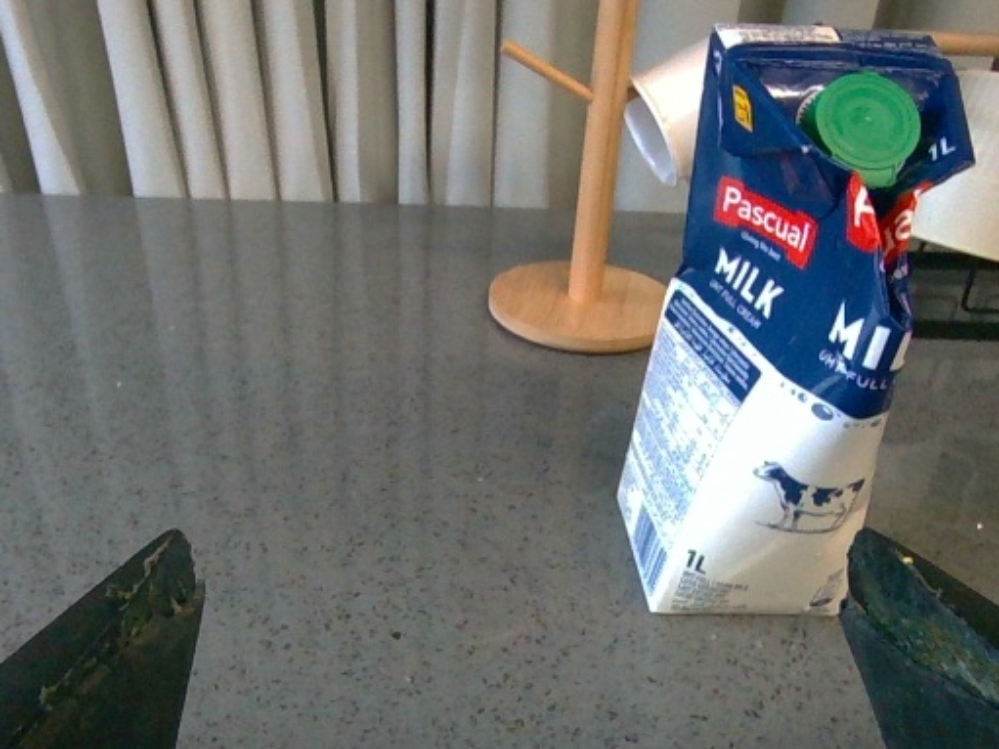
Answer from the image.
Lateral offset direction of the wooden mug tree at (583, 306) relative to the TCP: left or right?

I'd say right.

Still short of the wooden mug tree at (583, 306) after the jaws advance 93 centimetres straight ahead?

no

